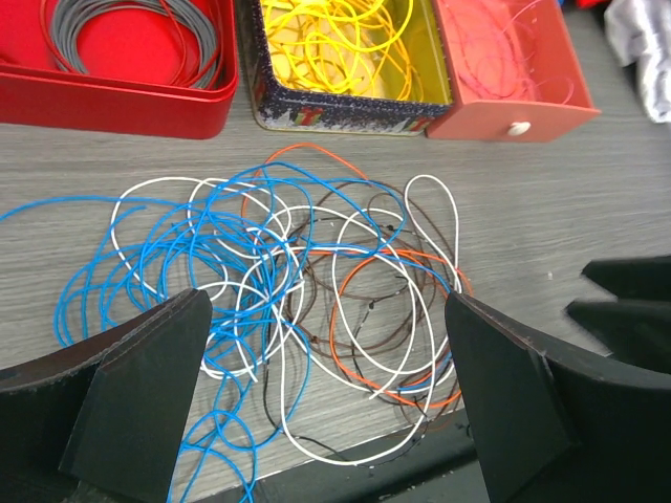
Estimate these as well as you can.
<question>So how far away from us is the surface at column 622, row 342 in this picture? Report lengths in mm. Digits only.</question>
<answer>238</answer>
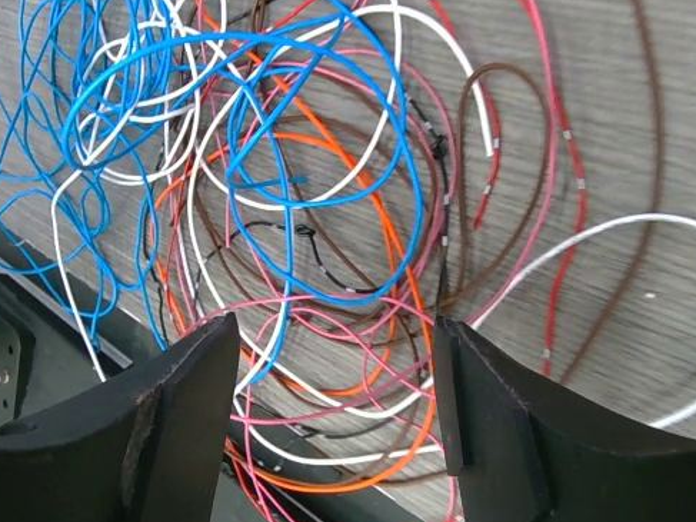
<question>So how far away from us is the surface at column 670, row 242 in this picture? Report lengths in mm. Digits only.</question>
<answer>150</answer>
